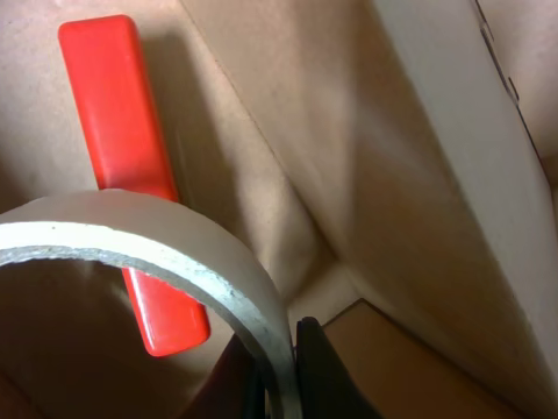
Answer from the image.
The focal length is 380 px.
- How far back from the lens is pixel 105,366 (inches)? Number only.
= 5.8
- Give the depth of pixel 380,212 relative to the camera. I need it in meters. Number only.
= 0.102
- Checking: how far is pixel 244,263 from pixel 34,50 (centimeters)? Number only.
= 11.0
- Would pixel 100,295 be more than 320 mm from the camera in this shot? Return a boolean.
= False
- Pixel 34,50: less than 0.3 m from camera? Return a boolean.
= True
